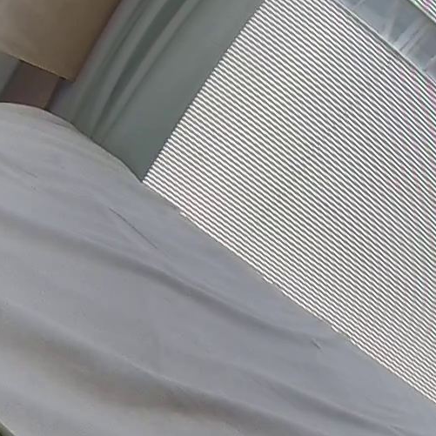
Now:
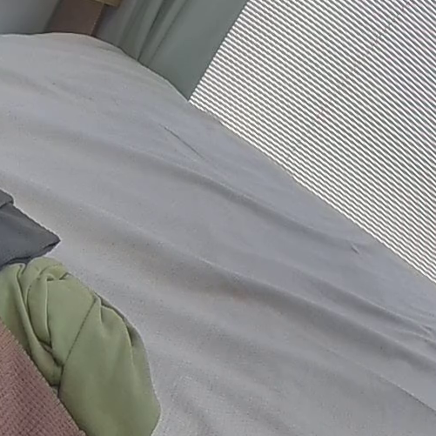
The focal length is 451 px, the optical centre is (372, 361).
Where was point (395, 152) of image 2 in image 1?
[352, 242]
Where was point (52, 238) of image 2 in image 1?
out of view
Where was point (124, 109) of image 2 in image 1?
[68, 190]
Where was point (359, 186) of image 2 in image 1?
[316, 277]
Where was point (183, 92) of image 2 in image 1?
[136, 174]
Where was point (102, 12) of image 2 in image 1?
[57, 86]
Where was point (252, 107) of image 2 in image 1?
[206, 194]
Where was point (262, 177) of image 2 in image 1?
[214, 268]
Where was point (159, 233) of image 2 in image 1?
[93, 337]
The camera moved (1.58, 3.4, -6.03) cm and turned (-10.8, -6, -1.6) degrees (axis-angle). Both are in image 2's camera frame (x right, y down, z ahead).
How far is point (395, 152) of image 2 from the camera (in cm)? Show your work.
In image 1: (352, 242)
Lens distortion: too large to triangulate
Depth by eye: about 112.5 cm
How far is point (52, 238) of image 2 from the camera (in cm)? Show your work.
In image 1: out of view, so can't triangulate
Depth by eye: about 24.3 cm
